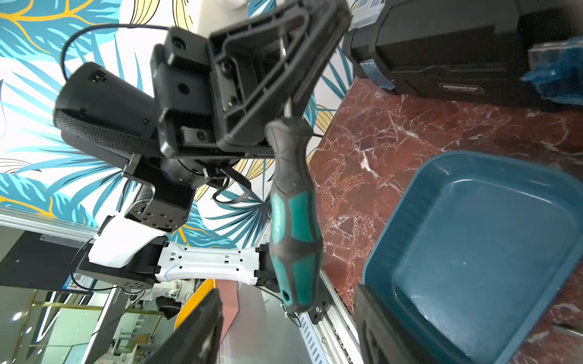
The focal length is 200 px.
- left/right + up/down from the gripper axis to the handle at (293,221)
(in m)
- Right: 0.003 m / up: 0.025 m
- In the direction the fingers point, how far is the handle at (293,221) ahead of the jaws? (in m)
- Roughly 0.020 m
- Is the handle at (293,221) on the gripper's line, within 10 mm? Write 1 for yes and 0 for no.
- 0
